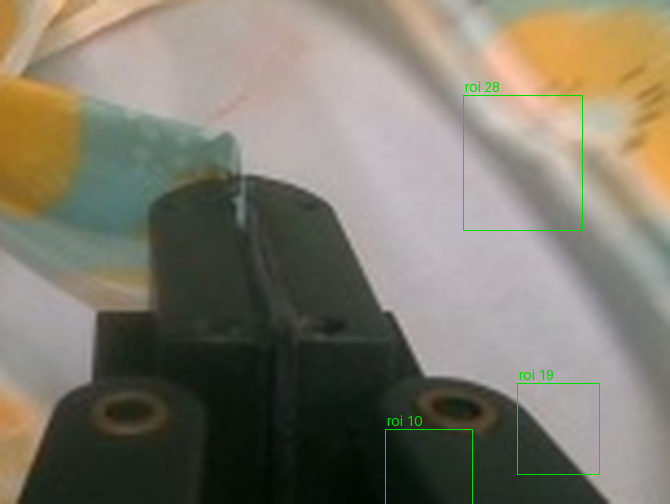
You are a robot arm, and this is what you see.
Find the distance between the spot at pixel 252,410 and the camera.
approximately 8.3 centimeters
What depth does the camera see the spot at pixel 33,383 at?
approximately 16.7 centimeters
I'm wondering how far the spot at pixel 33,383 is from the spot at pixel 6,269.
approximately 2.3 centimeters
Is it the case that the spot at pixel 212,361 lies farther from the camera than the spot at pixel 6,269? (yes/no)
no
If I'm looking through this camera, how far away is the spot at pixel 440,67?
approximately 18.9 centimeters
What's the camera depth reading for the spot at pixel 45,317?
approximately 17.1 centimeters
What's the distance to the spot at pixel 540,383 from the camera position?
approximately 16.6 centimeters
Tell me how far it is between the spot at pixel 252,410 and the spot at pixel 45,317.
approximately 10.0 centimeters
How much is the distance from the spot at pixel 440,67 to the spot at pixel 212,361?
approximately 12.1 centimeters
